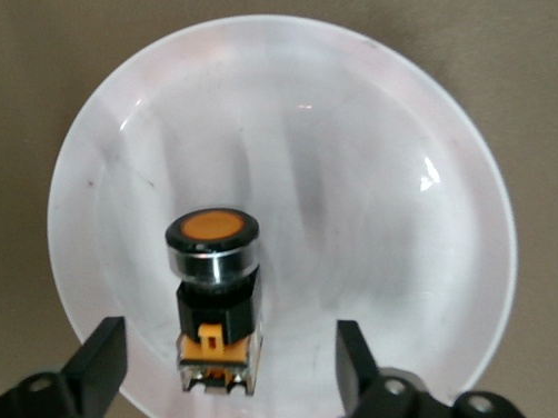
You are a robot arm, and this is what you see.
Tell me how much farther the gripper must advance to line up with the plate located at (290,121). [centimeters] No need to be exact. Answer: 1
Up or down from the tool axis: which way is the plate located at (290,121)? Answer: up
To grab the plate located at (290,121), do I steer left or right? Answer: right
